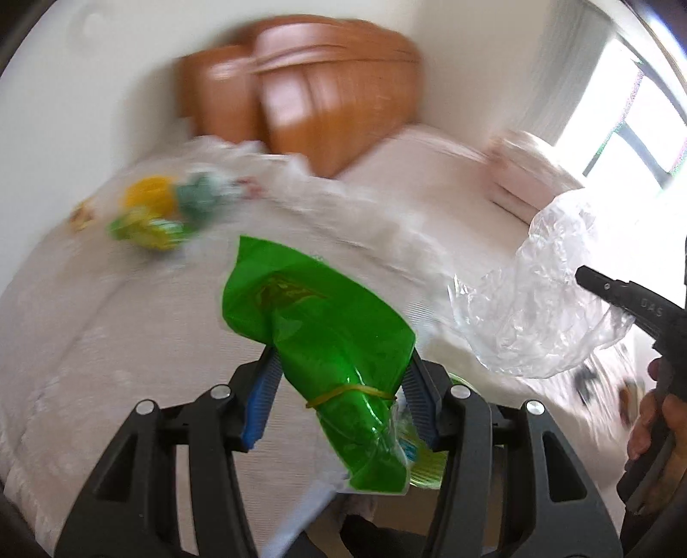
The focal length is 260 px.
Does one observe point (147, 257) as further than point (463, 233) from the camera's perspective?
No

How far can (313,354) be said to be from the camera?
0.316ft

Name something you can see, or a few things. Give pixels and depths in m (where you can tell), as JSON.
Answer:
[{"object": "thin yellow rubber band", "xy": [330, 395]}, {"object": "yellow-green snack packet", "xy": [146, 230], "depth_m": 0.245}, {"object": "crumpled bright green plastic wrapper", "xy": [318, 335], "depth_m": 0.097}, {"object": "yellow plastic cup", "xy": [150, 193], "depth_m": 0.271}, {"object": "dull green crumpled wrapper", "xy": [200, 195], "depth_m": 0.289}, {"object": "white lace-covered counter", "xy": [129, 326]}]

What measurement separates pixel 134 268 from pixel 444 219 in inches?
36.51

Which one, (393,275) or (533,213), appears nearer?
(393,275)

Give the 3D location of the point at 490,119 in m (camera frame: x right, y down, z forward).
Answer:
(0.954, -1.005, 1.235)

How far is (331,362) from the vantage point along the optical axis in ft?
0.312

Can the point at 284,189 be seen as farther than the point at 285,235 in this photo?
Yes

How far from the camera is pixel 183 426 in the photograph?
61 millimetres

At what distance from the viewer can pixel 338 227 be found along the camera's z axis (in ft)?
1.096

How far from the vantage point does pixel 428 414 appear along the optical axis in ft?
0.233

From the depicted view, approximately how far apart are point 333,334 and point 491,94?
1.797 m

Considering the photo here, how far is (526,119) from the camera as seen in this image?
3.672ft

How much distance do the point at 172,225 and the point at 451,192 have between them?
1049 mm

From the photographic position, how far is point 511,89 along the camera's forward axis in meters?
1.024

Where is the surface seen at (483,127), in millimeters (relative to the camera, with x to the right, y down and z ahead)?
(922, -968, 1299)

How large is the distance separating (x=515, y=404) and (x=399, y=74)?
140.9cm

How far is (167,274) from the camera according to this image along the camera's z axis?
262mm
